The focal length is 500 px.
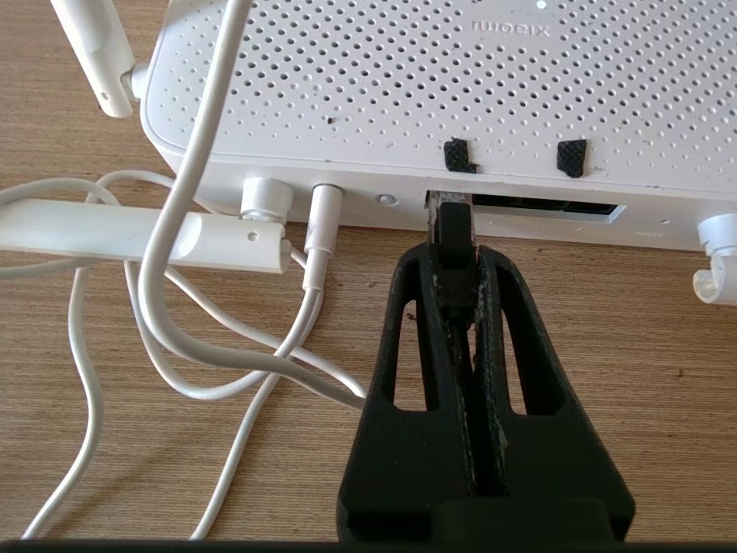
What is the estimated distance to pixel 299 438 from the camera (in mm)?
151

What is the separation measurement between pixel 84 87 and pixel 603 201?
187mm

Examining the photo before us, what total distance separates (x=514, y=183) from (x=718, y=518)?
0.114 m

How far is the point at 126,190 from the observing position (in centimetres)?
18.1

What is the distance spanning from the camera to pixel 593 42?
0.477 feet

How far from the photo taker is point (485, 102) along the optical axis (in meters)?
0.137

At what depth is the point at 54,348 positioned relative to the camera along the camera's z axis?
165mm

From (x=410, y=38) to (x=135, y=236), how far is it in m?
0.095

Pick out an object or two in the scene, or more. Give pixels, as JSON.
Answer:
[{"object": "ethernet cable", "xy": [453, 223]}, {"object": "thin white cord", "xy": [154, 276]}]

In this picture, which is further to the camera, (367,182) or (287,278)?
(287,278)

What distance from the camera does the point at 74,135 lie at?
0.189 metres

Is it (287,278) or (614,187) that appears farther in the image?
(287,278)

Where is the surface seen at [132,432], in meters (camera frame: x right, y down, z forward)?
(-0.070, 0.046, 0.155)

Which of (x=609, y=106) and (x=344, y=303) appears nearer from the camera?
(x=609, y=106)

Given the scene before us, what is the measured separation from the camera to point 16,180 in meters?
0.184

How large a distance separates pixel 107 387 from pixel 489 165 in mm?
132

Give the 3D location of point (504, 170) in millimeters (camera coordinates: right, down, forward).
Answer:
(36, -28, 130)

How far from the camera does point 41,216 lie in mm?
140
